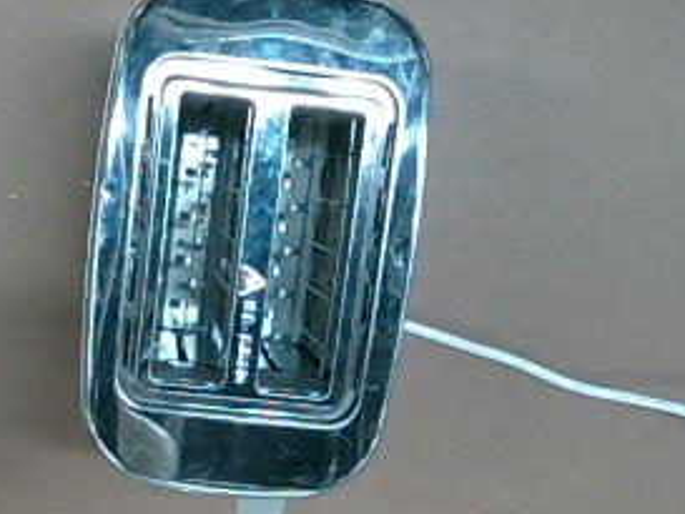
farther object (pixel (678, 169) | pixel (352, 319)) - Pixel (678, 169)
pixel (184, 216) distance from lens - 511 mm
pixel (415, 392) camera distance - 671 mm
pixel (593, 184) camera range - 683 mm
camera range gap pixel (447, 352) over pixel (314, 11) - 214 mm
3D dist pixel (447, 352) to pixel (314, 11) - 291 mm
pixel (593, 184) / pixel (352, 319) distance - 270 mm
